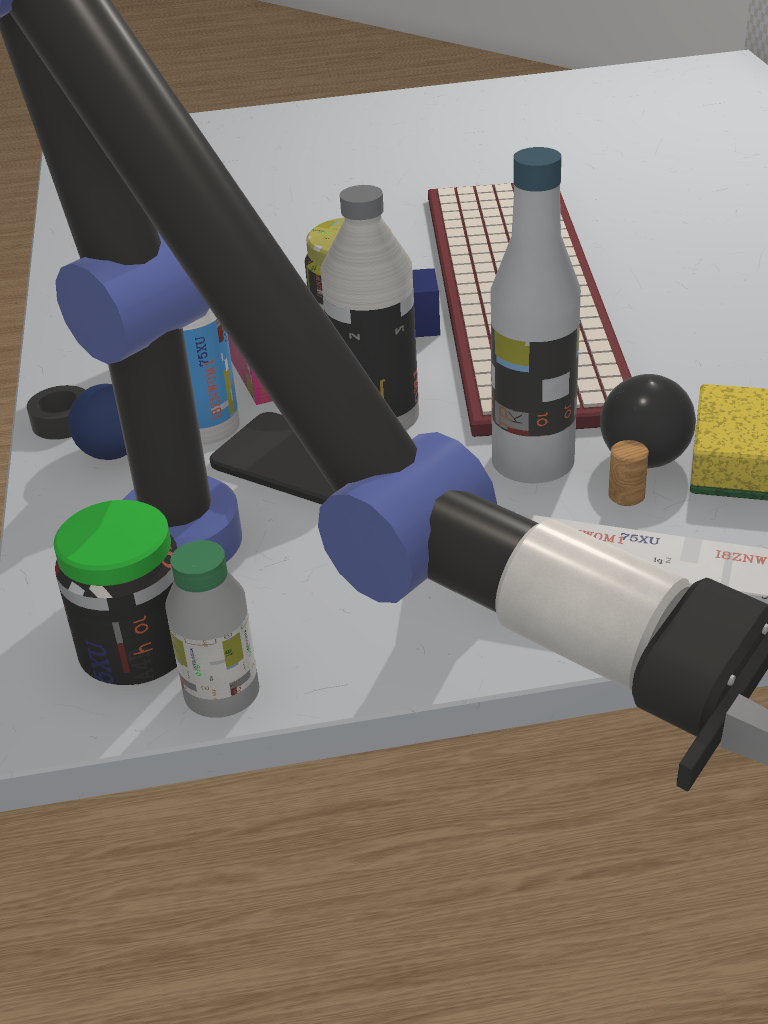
Let me check the distance from the bottle seen at <210, 632> to the cylinder seen at <628, 472>.
[A] 32.2 centimetres
[B] 19.7 centimetres
A
Which is closer to the camera if you compare the jar seen at <117, 590> and the cylinder seen at <628, 472>?
[A] the cylinder
[B] the jar
B
The ball seen at <97, 423> and the bottle seen at <210, 632>: which of them is farther from the lens?
[A] the bottle
[B] the ball
B
